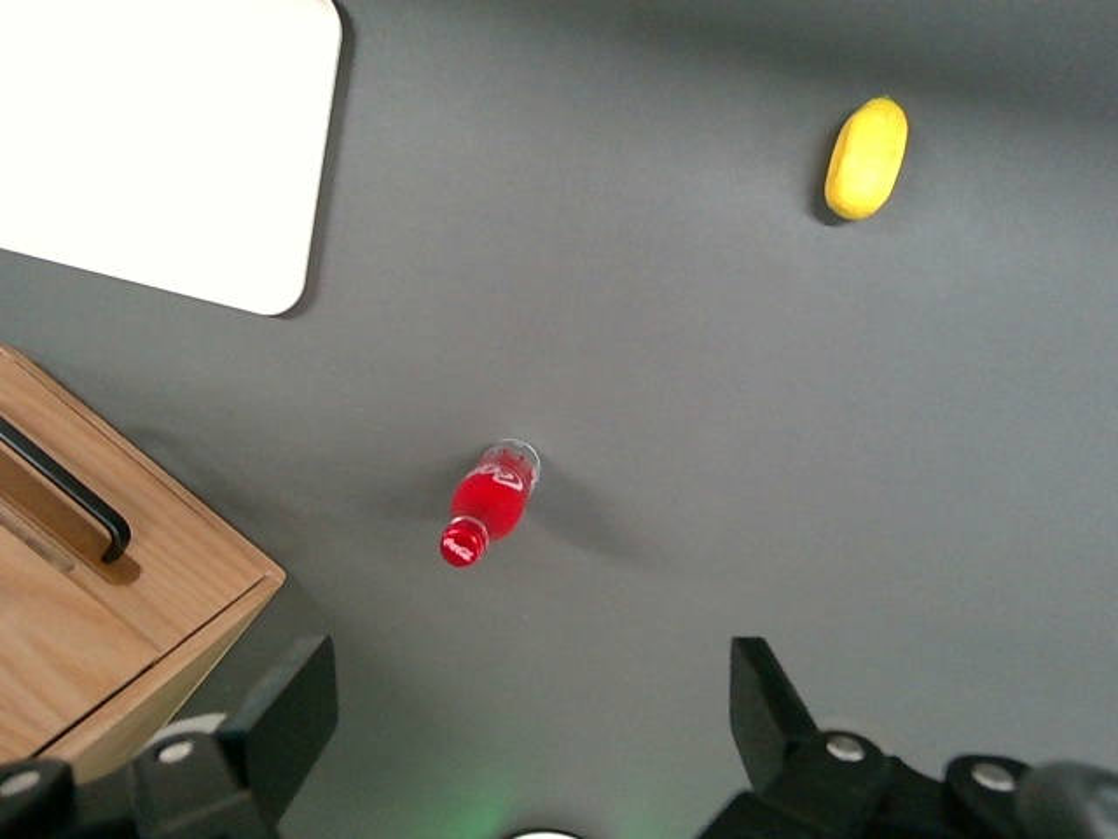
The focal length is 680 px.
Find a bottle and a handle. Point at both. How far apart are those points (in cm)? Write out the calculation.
Bottle: pixel (491, 497), depth ≈ 48.4 cm
Handle: pixel (48, 467), depth ≈ 50.3 cm
Difference in the image plane ≈ 33.9 cm
Depth difference = 50.3 - 48.4 = 1.9 cm
Total distance = sqrt(difference in the image plane^2 + depth difference^2) = sqrt(33.9^2 + 1.9^2) = 34.0 cm
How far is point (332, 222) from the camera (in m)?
0.577
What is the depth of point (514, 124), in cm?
54.9
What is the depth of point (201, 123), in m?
0.563
